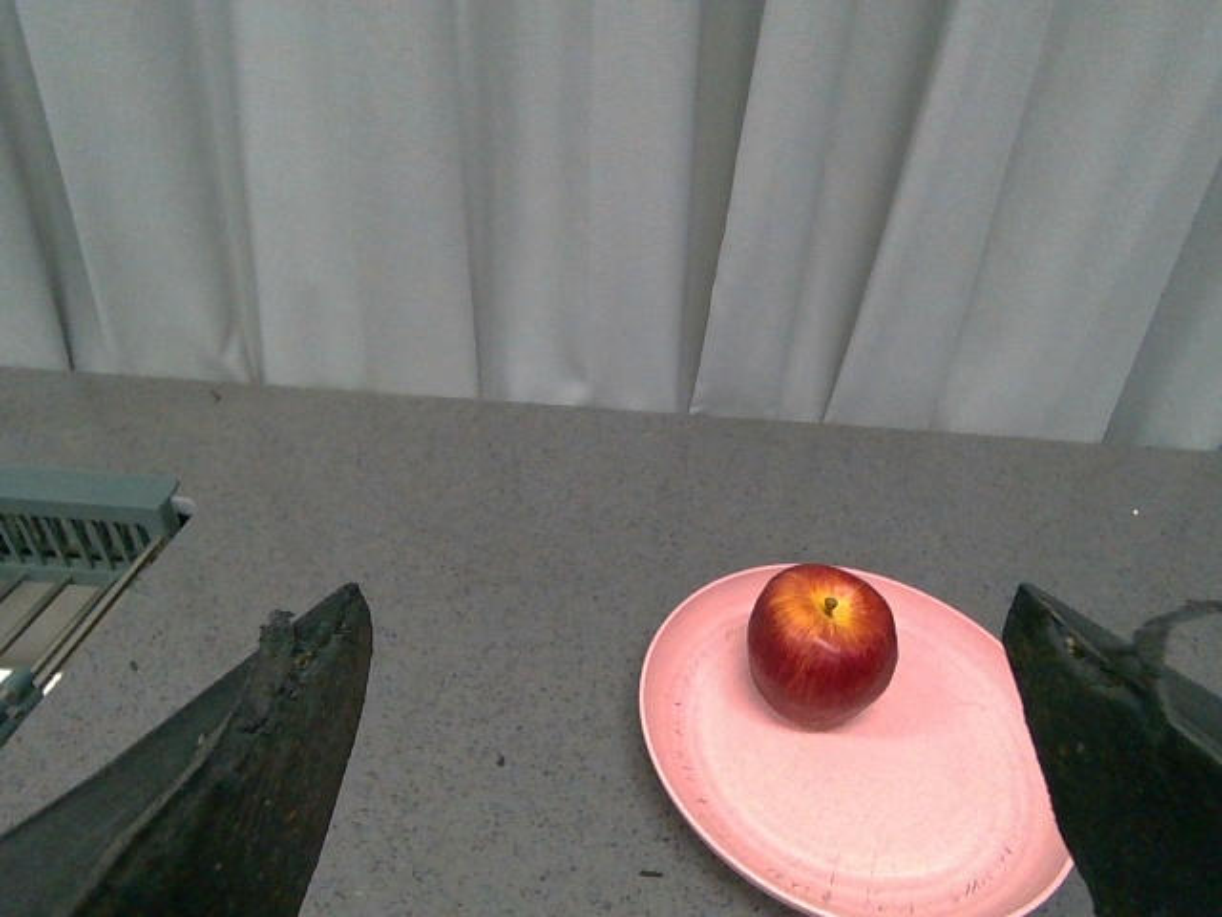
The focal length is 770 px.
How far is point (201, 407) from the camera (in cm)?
68.0
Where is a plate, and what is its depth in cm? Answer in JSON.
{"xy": [905, 810], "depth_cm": 37.6}
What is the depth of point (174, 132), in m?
0.604
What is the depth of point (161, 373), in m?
0.720
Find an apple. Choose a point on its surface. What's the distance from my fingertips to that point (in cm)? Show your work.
Where the fingertips would meet: pixel (687, 608), depth ≈ 10.2 cm
Apple: pixel (821, 629), depth ≈ 38.5 cm
Forward = object depth - fingertip depth = 38.5 - 10.2 = 28.3 cm
Right of the fingertips ≈ 9.7 cm
Down from the fingertips ≈ 6.2 cm
Distance = √(forward² + right² + down²) = √(28.3² + 9.7² + 6.2²) = 30.6 cm
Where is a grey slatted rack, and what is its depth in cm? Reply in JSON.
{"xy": [79, 530], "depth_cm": 56.4}
